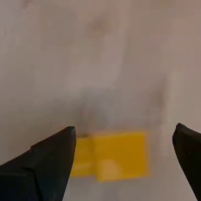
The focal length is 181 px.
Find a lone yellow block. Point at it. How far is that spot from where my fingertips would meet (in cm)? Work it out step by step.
Where the fingertips would meet: at (123, 132), depth ≈ 10.9 cm
Lone yellow block: at (111, 156), depth ≈ 11.7 cm
Ahead = object depth − fingertip depth = 11.7 − 10.9 = 0.8 cm
Right of the fingertips ≈ -0.7 cm
Down from the fingertips ≈ 1.7 cm
Total distance = √(ahead² + right² + down²) = √(0.8² + (-0.7)² + 1.7²) = 2.0 cm
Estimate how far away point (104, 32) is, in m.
0.155
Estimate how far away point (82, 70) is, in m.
0.149
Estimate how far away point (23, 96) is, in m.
0.137
